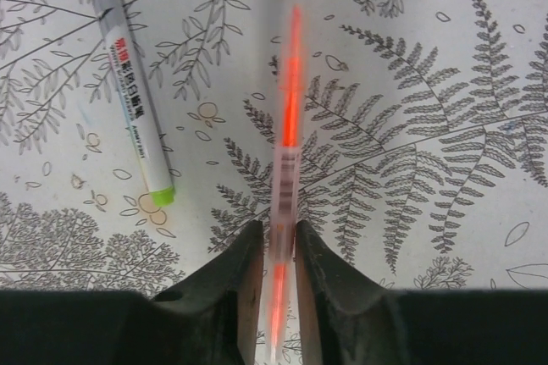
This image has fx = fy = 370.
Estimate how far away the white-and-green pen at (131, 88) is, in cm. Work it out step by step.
Real size ≈ 1.1 cm
Edges: (119, 92), (146, 84)
Size in the image = √((146 - 119)² + (92 - 84)²) = 28 px
Depth = focal length · real size / size in the image = 370 · 1.1 / 28 = 14.5 cm
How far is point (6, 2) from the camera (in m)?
0.150
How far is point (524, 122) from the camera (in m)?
0.133
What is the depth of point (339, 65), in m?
0.137
